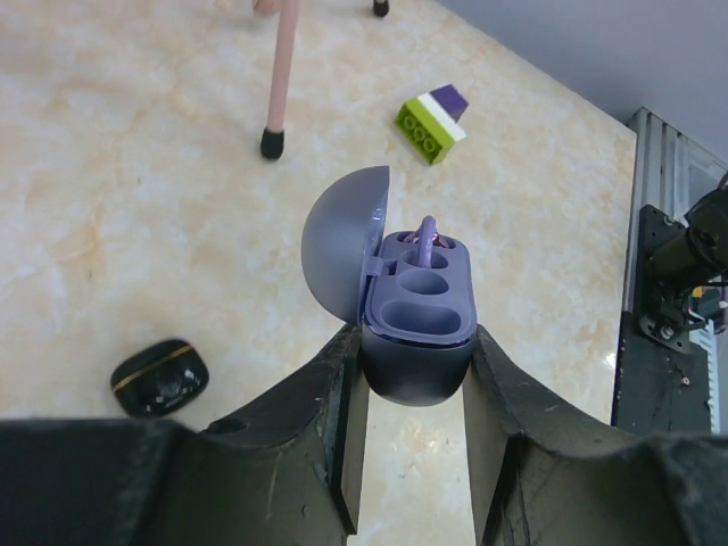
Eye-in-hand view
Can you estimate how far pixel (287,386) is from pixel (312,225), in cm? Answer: 3.8
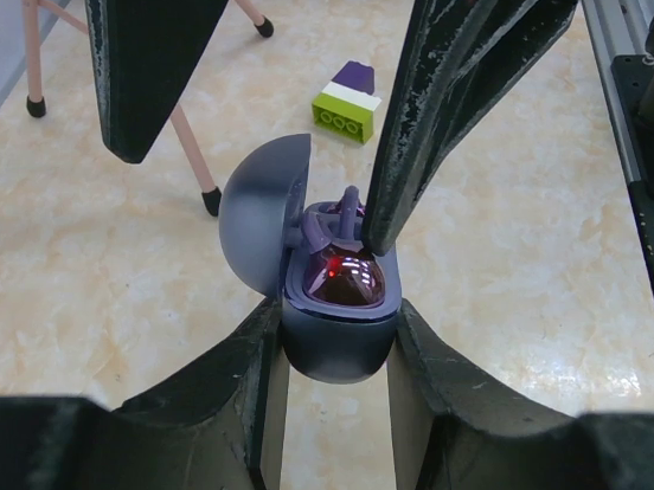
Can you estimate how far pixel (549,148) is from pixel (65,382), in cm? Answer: 49.8
